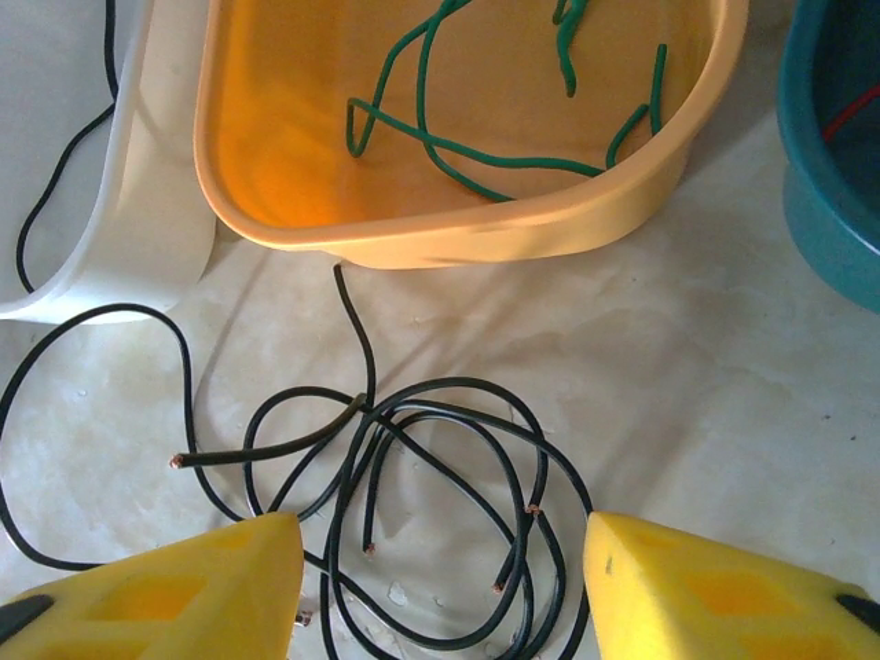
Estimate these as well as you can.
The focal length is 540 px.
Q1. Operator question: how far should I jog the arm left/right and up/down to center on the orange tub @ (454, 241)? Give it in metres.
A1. 0.004 to the right, 0.031 up

